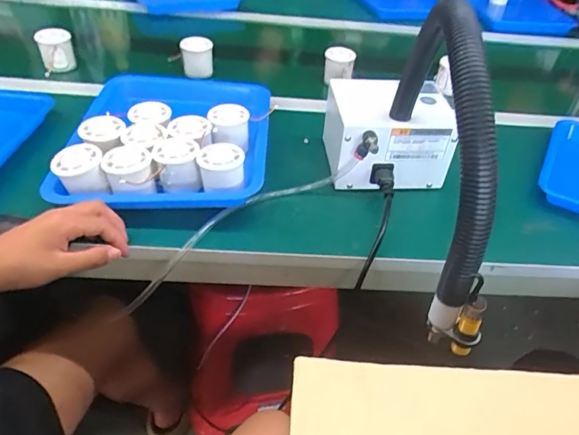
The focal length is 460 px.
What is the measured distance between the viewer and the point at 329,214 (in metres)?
0.61

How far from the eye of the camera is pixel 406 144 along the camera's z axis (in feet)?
1.97

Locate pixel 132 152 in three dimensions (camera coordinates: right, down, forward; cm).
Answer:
(-19.5, -8.1, 58.9)

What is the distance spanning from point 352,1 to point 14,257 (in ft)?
3.86

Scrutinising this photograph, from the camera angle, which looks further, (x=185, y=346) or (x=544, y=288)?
(x=185, y=346)

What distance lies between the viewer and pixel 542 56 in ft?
3.86

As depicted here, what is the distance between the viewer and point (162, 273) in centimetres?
56.9

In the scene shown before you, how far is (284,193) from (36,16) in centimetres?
90.6

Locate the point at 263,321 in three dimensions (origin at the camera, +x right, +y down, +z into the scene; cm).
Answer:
(-4.8, 19.6, 86.2)

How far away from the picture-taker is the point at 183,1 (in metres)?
1.38

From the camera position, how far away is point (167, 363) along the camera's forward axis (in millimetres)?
889

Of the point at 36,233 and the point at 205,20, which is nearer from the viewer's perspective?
the point at 36,233

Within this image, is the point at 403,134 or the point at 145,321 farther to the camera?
the point at 145,321

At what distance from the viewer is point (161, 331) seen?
86.7 cm

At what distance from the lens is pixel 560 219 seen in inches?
24.21

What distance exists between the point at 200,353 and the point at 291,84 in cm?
58.4

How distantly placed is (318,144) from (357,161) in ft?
0.46

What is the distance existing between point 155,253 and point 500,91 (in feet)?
3.41

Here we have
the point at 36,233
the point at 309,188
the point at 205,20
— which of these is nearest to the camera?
the point at 36,233

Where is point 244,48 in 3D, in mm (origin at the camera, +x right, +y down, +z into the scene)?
(-103, -388, 1085)

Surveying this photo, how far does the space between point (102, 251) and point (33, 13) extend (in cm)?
91.4

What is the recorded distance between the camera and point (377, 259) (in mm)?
551

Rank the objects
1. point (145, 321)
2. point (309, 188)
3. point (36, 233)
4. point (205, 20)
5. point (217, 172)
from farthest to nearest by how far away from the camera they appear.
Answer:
point (205, 20), point (145, 321), point (309, 188), point (217, 172), point (36, 233)
